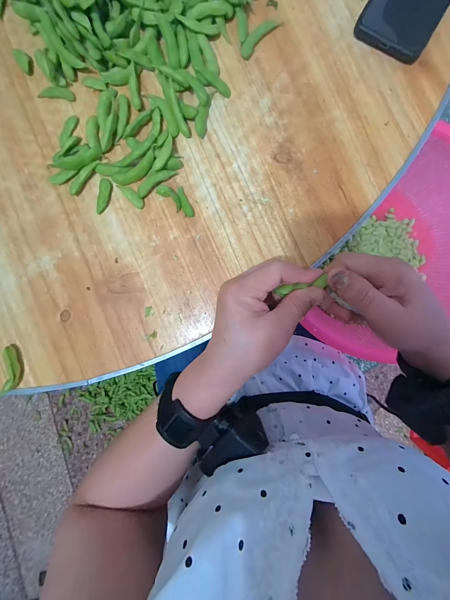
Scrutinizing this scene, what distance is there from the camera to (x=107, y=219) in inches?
11.42

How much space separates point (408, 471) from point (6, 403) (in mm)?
1320

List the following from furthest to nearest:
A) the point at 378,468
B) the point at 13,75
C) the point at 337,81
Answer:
the point at 13,75 → the point at 337,81 → the point at 378,468

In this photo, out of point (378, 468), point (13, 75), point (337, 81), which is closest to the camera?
point (378, 468)

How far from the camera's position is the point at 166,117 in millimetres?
270

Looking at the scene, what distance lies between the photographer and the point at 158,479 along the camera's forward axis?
0.806 feet

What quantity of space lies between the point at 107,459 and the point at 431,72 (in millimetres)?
522

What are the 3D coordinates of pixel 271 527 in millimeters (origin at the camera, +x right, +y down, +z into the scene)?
(28, 129, 154)

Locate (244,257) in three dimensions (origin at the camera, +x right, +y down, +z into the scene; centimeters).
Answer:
(2.4, -4.9, 27.4)

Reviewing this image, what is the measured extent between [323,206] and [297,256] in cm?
6.0

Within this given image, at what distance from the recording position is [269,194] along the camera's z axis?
0.266 meters

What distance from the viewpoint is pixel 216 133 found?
27.0cm

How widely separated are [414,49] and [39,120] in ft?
1.385

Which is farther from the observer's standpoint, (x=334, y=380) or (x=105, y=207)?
(x=334, y=380)

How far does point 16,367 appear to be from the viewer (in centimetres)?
30.3

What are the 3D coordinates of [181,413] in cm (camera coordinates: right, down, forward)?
(-3.4, 9.2, 21.9)

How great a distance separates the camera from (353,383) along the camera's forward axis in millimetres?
415

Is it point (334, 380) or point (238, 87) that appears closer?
point (238, 87)

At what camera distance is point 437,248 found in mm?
474

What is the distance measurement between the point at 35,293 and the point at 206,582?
30.2 centimetres

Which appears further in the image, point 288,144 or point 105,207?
point 105,207

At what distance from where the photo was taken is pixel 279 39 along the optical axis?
25.5cm

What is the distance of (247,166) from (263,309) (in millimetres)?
174
